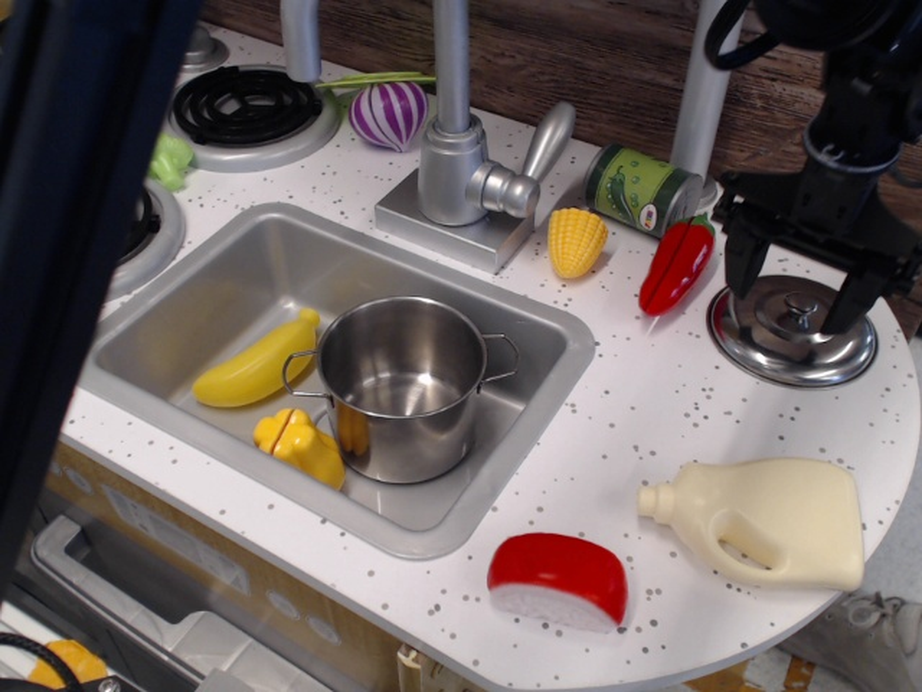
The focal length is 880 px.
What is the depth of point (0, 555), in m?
0.183
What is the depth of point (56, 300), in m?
0.157
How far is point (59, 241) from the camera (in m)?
0.151
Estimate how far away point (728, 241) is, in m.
0.451
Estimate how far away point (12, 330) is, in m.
0.155
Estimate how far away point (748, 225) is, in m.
0.439
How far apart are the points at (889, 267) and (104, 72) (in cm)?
38.0
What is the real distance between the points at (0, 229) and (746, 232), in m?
0.368
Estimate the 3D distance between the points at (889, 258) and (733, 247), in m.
0.073
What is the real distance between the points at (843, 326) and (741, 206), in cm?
8.2
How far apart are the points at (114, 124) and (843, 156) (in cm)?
32.7
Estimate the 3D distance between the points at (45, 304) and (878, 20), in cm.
25.7
